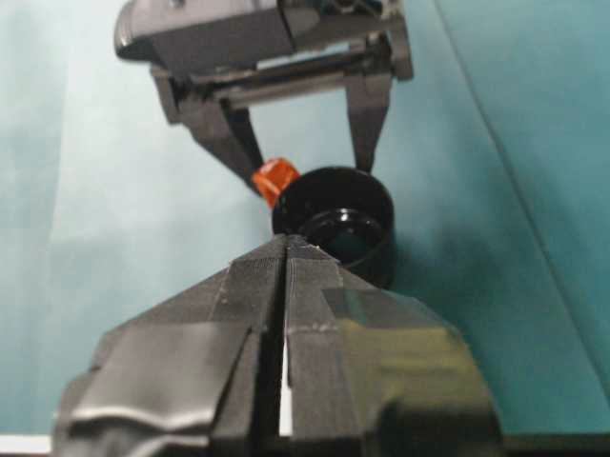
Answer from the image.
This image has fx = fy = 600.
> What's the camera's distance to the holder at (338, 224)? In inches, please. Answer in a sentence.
The estimated depth of the holder at (338, 224) from the camera is 16.0 in.
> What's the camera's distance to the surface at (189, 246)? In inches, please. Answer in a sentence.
The estimated depth of the surface at (189, 246) from the camera is 16.8 in.
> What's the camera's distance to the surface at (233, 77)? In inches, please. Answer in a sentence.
The estimated depth of the surface at (233, 77) from the camera is 12.7 in.
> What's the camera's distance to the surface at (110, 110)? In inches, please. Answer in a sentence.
The estimated depth of the surface at (110, 110) from the camera is 20.4 in.
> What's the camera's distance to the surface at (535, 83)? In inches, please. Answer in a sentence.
The estimated depth of the surface at (535, 83) from the camera is 18.1 in.
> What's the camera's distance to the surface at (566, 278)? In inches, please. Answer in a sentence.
The estimated depth of the surface at (566, 278) from the camera is 14.5 in.
